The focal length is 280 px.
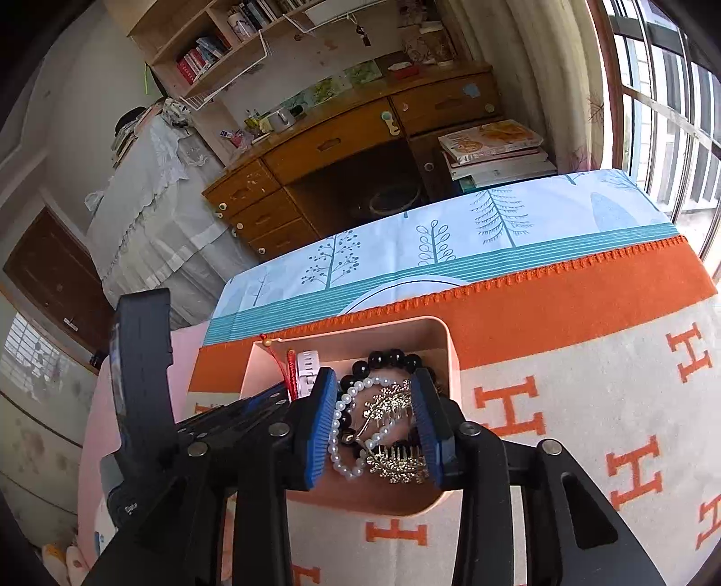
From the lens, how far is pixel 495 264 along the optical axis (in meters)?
0.24

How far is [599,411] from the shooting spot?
0.13 meters

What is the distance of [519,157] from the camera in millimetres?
526

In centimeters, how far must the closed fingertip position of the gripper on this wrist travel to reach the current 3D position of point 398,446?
6.9

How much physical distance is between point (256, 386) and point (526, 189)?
367 millimetres

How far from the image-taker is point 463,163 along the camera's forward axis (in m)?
0.56

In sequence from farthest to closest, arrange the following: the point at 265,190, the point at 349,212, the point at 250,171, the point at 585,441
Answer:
1. the point at 349,212
2. the point at 265,190
3. the point at 250,171
4. the point at 585,441

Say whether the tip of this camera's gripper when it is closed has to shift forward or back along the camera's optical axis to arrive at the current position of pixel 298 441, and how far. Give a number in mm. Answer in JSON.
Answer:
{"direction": "back", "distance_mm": 54}

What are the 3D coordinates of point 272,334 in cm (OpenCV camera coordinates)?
(-12.0, 2.9, 31.4)

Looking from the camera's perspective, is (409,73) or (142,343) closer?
(142,343)

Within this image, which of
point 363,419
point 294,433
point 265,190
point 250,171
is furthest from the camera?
point 265,190

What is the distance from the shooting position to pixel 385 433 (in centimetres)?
17.9

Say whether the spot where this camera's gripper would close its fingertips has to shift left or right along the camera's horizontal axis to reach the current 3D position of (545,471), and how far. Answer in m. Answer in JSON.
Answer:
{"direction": "right", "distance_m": 0.046}

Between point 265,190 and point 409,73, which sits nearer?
point 409,73

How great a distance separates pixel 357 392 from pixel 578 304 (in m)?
0.19

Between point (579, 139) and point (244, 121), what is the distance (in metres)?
1.46

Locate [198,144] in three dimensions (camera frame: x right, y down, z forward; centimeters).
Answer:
(-84.3, -80.6, 96.0)

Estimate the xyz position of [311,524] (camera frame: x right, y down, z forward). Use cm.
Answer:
(-5.0, 17.4, 17.0)

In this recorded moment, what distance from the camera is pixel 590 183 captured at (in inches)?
9.25

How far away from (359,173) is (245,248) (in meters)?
0.67

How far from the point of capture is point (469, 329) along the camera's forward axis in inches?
8.42

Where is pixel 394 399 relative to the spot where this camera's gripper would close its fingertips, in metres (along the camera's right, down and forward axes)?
(0.015, 0.027, 0.060)

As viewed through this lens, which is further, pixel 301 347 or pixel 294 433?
pixel 301 347

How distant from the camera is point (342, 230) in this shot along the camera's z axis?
1.27 metres

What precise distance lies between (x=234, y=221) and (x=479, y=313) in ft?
3.83

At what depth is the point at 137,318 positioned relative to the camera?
8.9 centimetres

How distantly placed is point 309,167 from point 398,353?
0.89 m
